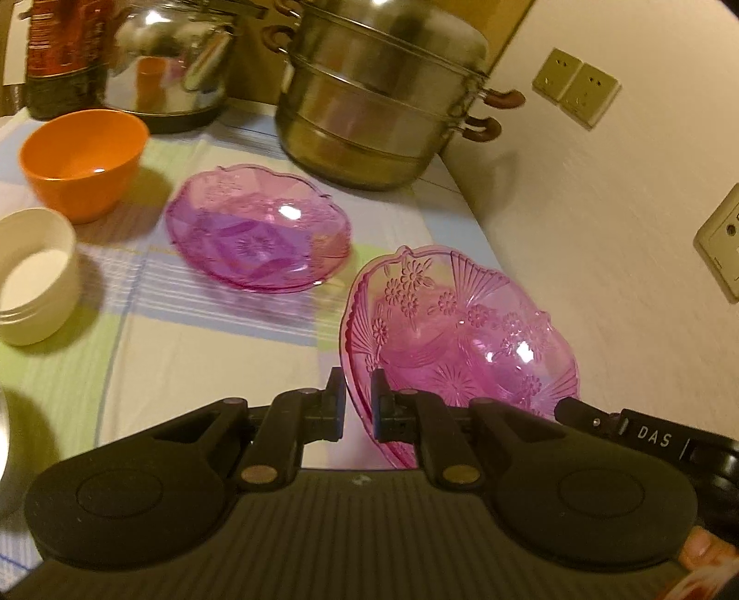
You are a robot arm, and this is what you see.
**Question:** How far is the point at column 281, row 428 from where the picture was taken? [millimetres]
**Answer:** That's 78 mm.

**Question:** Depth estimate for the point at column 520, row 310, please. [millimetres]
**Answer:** The depth is 238 mm.

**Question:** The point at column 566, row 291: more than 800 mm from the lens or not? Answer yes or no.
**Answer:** No

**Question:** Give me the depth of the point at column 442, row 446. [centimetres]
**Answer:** 7.0 cm, roughly.

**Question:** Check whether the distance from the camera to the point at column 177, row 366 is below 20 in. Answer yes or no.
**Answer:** Yes

